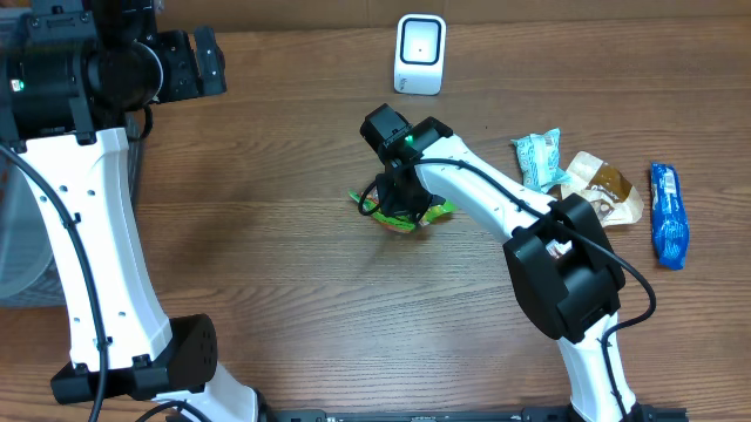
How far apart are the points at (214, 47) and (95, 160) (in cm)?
21.8
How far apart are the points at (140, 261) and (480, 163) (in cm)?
36.1
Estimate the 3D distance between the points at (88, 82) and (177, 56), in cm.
17.3
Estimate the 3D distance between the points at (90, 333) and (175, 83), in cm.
25.8
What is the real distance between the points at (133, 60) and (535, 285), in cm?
41.3
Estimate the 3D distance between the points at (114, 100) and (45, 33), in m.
0.08
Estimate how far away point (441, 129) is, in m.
0.65
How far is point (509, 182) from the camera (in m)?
0.56
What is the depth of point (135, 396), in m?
0.49
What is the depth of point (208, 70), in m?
0.55
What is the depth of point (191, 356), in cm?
45.5
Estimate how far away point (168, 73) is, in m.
0.53
